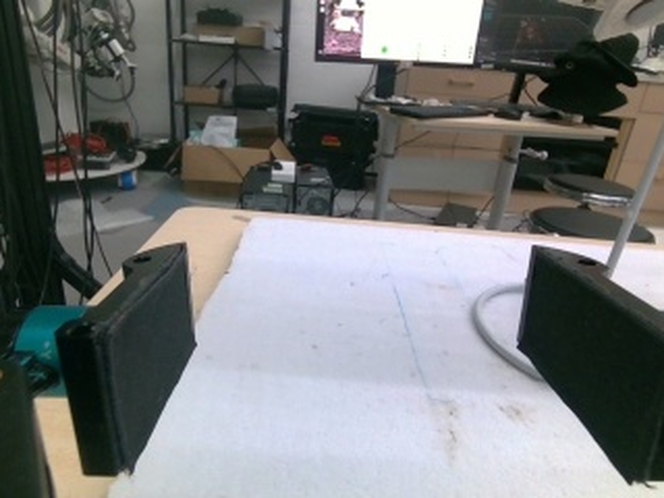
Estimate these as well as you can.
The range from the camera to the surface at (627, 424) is 0.07 m.
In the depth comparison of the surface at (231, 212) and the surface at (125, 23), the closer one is the surface at (231, 212).
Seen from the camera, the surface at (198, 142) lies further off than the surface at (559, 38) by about 0.73 m.
